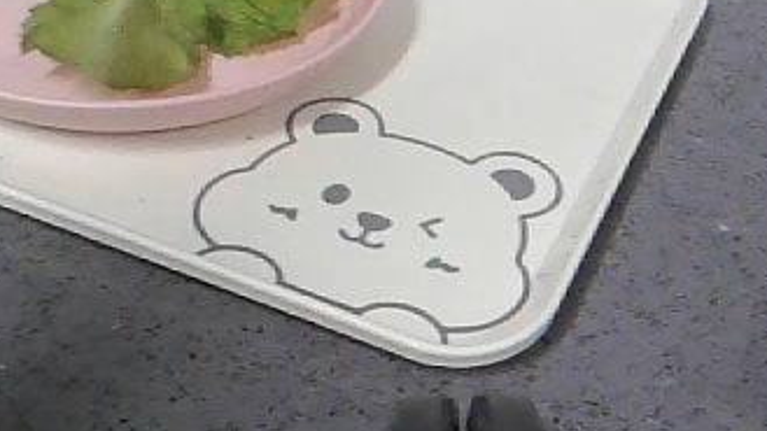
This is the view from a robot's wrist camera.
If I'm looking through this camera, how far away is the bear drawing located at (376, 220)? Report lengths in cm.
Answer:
38.8 cm.
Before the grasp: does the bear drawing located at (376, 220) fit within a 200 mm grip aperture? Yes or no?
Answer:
Yes.
